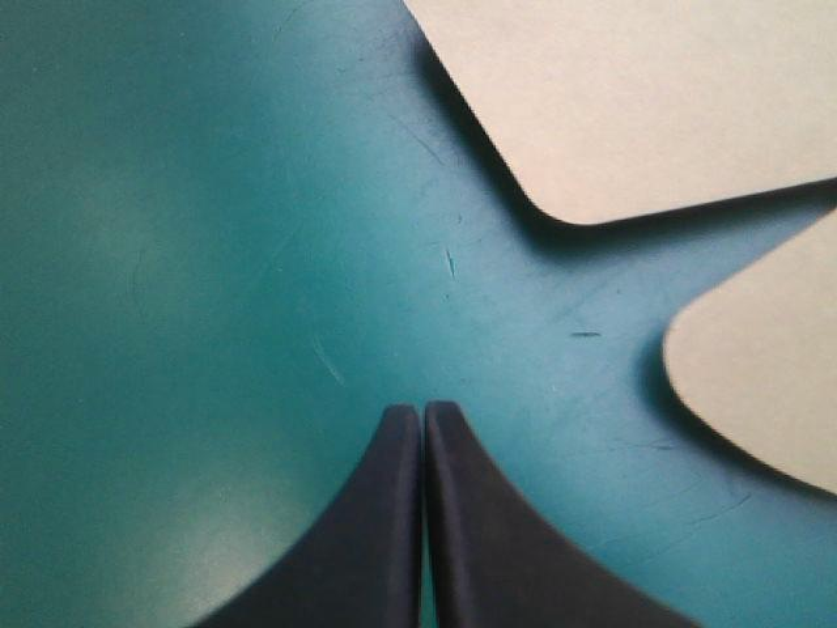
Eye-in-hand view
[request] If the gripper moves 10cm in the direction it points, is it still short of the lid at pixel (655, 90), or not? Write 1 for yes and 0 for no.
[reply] 1
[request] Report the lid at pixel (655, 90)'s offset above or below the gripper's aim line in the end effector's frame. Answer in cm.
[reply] 5 up
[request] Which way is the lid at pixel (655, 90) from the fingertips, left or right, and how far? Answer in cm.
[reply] 9 right
